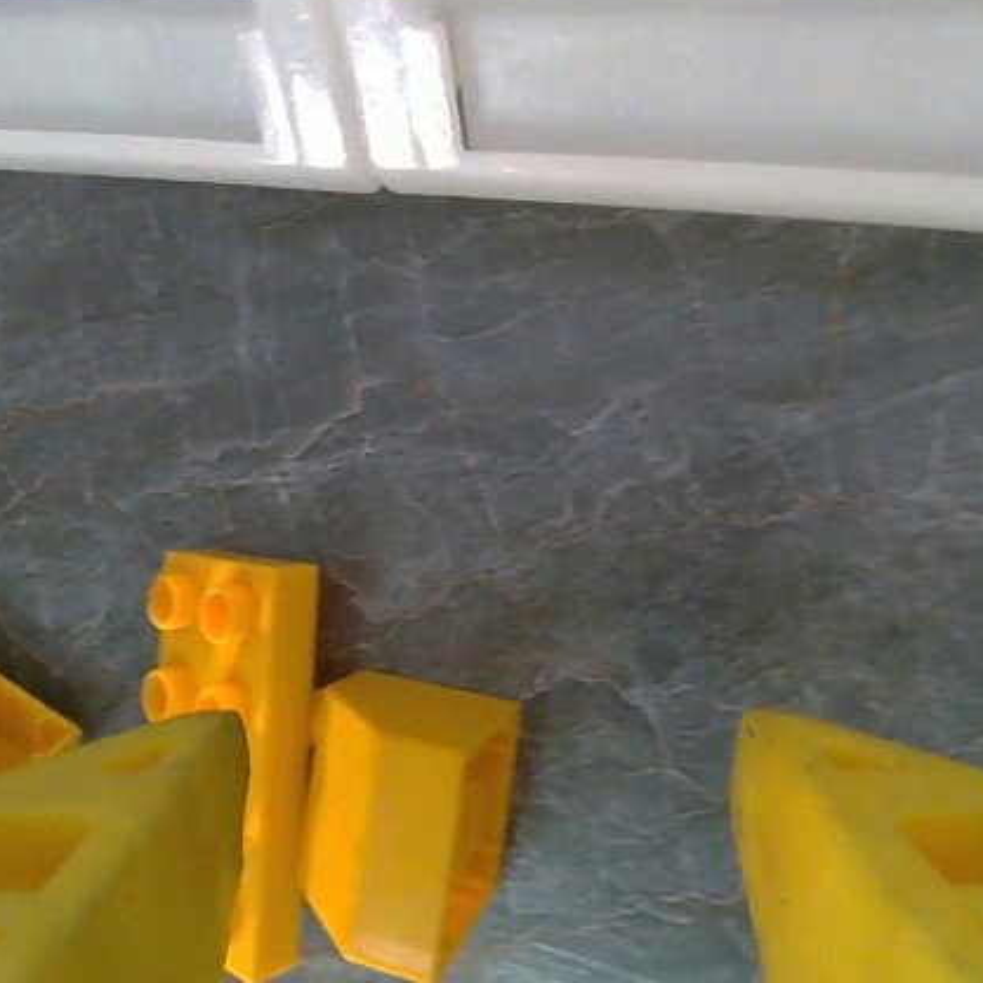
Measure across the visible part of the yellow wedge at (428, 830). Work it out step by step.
Physical size ≈ 3.3 cm
Edges: (305, 818), (507, 838)
Apparent size = √((507 - 305)² + (838 - 818)²) = 203 px
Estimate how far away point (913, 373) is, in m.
0.14
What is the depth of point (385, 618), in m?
0.16
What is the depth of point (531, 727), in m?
0.15
